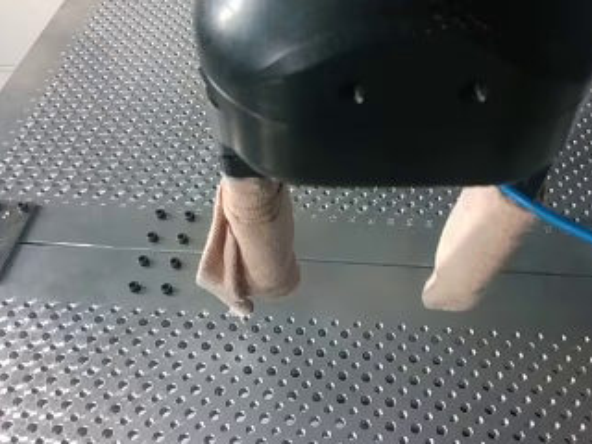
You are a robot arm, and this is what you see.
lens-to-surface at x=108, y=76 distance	75.4 cm
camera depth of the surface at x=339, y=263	54.2 cm
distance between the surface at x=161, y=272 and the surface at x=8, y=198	20.1 cm
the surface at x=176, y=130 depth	68.0 cm
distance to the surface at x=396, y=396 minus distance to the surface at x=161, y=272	-9.4 cm
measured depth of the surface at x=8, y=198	61.7 cm
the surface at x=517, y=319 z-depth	49.2 cm
